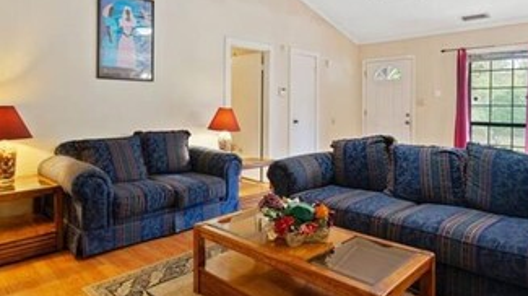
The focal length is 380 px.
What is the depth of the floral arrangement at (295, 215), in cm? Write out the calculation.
Opposite edges: (258, 212), (329, 229)
Physical span ≈ 37.5 cm
Apparent span = √((329 − 258)² + (229 − 212)²) = 73 px
Distance = focal length × physical span / apparent span = 380 × 37.5 / 73 = 195.2 cm
